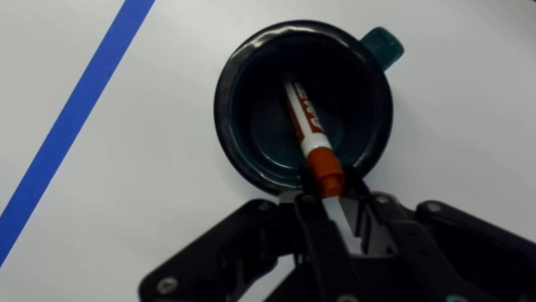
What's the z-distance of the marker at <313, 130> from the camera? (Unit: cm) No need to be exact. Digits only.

19

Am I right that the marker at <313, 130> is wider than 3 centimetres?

No.

